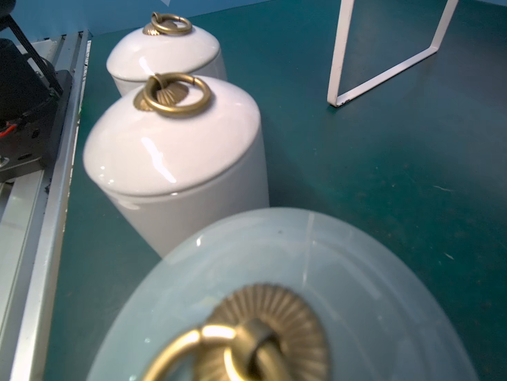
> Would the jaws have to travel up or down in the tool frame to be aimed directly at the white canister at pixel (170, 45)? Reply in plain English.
In the gripper frame, pointing straight at the white canister at pixel (170, 45) requires the gripper to move up.
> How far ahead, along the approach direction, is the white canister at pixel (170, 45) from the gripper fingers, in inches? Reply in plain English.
To be level with the white canister at pixel (170, 45), the gripper must still advance 4 inches.
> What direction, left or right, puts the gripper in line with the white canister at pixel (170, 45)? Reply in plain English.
With respect to the fingers, the white canister at pixel (170, 45) is located on the left.
